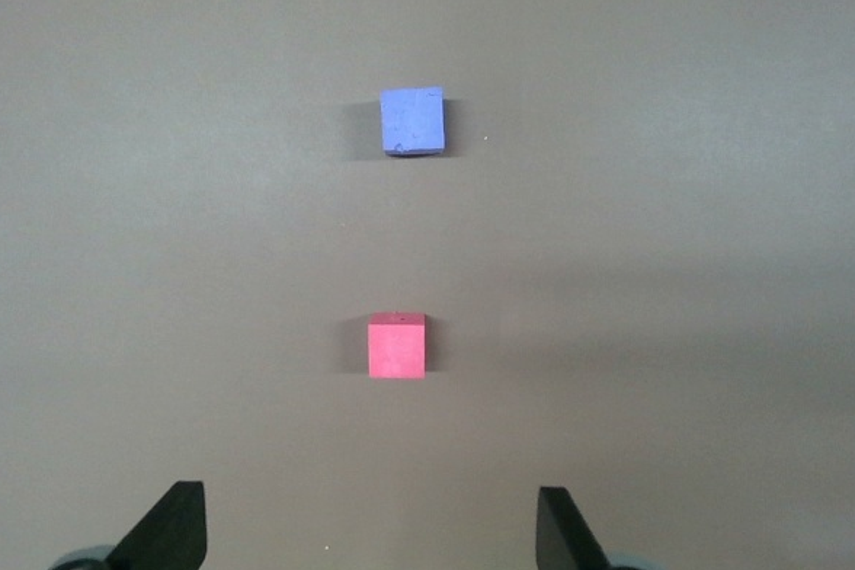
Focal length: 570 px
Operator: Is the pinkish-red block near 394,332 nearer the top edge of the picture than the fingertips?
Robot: yes
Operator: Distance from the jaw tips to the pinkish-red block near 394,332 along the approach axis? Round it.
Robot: 44 cm
